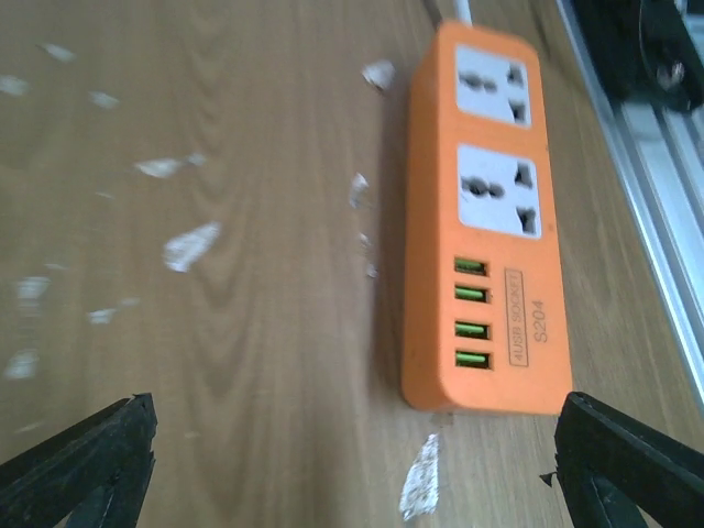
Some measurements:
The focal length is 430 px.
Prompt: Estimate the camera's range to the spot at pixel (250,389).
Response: Looks like 14.6 centimeters.

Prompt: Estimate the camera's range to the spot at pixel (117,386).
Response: Looks like 13.7 centimeters.

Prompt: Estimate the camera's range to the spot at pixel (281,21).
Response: Looks like 20.0 centimeters.

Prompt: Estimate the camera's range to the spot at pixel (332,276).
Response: Looks like 16.6 centimeters.

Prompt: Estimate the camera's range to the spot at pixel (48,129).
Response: Looks like 15.8 centimeters.

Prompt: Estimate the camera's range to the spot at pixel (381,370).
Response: Looks like 16.0 centimeters.

